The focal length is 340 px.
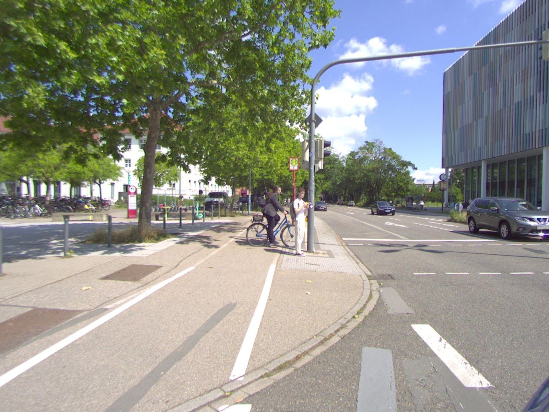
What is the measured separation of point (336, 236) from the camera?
13345 mm

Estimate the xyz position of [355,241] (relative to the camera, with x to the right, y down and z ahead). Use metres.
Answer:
(3.03, 1.27, 12.54)

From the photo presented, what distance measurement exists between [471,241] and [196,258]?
33.1 feet

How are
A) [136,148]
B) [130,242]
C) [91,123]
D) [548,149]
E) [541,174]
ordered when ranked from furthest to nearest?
[136,148] > [541,174] > [548,149] > [91,123] > [130,242]

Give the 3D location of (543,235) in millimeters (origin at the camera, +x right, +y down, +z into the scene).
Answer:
(10224, 1062, 12466)

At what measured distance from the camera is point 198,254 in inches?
336

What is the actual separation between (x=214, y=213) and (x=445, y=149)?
61.8 meters

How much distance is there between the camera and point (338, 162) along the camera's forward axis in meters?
78.3

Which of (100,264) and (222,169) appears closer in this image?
(100,264)

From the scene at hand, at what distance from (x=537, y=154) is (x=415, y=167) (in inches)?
1131

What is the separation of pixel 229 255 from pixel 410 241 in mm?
7388

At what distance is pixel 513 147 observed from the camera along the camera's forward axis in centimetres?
4685

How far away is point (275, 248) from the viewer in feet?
33.3

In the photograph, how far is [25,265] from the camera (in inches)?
270

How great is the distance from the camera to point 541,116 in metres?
41.4

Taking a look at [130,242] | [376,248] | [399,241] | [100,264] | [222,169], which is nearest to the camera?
[100,264]

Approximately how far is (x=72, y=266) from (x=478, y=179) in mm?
72764

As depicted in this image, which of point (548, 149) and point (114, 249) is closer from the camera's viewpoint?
point (114, 249)

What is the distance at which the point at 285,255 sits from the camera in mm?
8977

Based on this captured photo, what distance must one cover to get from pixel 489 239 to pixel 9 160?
26.5 metres

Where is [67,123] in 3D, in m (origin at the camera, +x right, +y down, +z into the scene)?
(-6.33, -2.44, 10.71)

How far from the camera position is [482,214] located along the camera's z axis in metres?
14.8

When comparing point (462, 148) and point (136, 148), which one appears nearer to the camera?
point (136, 148)
